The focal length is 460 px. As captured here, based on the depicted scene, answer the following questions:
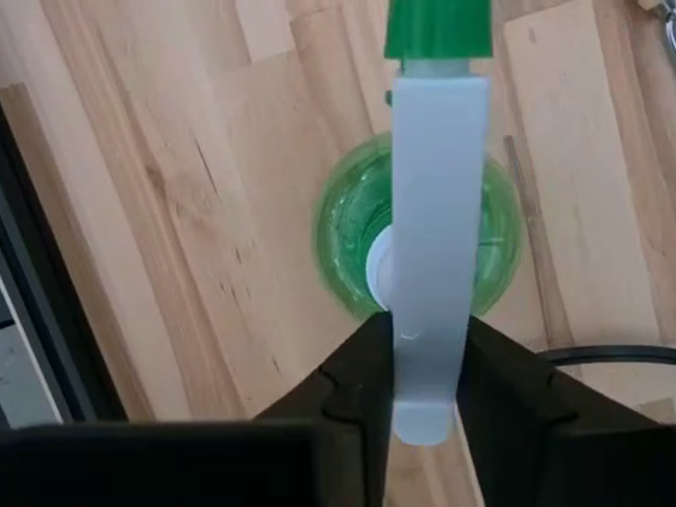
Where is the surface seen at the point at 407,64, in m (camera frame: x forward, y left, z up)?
(0.068, -0.011, 0.029)

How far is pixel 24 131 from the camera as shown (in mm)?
252

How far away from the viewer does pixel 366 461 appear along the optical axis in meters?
0.064

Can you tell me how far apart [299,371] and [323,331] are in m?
0.027

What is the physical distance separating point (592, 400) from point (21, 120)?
28.9 cm

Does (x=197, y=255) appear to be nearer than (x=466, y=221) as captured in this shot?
No

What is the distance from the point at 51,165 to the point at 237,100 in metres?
0.106

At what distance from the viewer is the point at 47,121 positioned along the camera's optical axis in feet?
0.817

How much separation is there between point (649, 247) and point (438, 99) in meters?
0.202

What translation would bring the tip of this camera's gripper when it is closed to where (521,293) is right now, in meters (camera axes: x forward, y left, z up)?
(0.117, -0.073, 0.000)

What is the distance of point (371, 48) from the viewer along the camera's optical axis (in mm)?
218

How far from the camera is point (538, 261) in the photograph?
0.725 feet

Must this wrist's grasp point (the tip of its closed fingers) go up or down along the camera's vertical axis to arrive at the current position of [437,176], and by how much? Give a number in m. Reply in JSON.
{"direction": "up", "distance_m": 0.032}

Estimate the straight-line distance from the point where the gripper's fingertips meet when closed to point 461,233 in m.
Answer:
0.040

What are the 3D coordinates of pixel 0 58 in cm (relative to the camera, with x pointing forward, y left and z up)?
(24.7, 16.9, 9.8)

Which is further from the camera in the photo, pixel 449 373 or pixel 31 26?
pixel 31 26

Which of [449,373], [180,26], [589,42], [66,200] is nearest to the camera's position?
[449,373]

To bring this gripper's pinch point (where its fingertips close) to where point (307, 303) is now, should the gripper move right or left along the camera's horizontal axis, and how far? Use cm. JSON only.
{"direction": "left", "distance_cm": 3.6}

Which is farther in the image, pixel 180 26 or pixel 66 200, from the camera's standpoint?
pixel 66 200

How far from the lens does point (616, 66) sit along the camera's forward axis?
201mm

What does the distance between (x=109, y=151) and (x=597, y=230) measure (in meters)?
0.251

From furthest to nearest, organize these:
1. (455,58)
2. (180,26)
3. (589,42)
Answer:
(180,26) → (589,42) → (455,58)

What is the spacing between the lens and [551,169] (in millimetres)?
213

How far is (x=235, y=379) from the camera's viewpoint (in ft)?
0.844

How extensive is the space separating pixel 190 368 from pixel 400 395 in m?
0.194

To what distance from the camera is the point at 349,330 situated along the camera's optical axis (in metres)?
0.242

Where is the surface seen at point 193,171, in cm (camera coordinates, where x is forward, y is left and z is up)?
(24.1, 7.3, 4.2)
